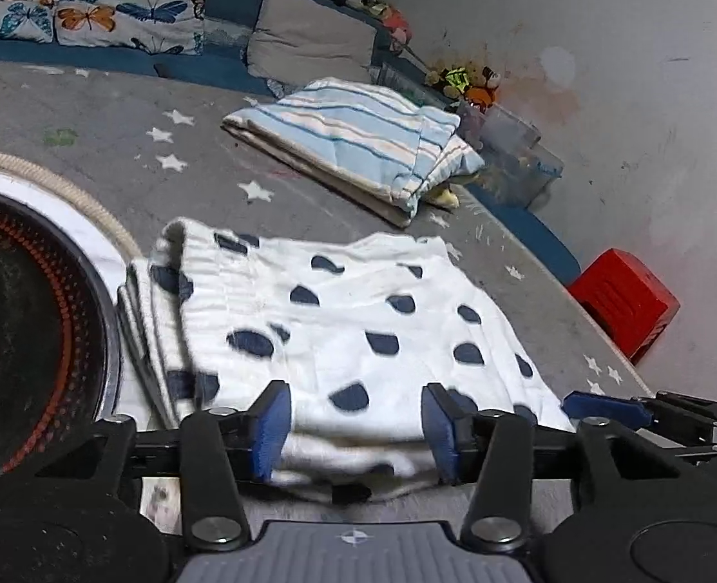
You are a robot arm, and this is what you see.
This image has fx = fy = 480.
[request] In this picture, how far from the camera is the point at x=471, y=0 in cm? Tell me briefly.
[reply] About 198.9 cm.
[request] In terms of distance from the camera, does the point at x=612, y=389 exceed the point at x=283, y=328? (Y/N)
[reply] Y
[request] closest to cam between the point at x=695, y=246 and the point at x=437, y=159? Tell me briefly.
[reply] The nearer one is the point at x=437, y=159.
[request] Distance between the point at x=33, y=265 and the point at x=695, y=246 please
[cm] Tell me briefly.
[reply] Looks like 179.6 cm.
